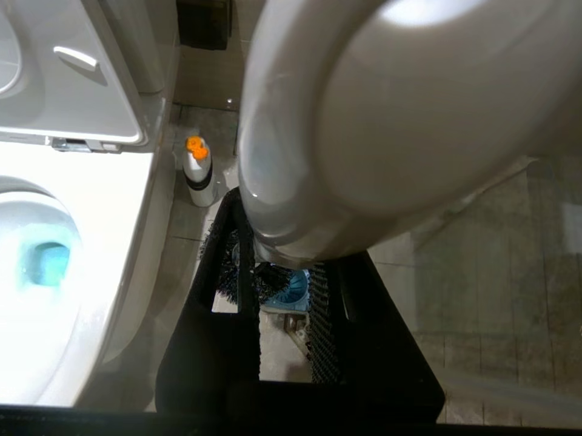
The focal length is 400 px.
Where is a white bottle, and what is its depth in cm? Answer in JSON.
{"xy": [197, 158], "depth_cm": 73.7}
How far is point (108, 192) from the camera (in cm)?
56.1
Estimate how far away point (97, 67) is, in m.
0.419
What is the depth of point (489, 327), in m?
0.902
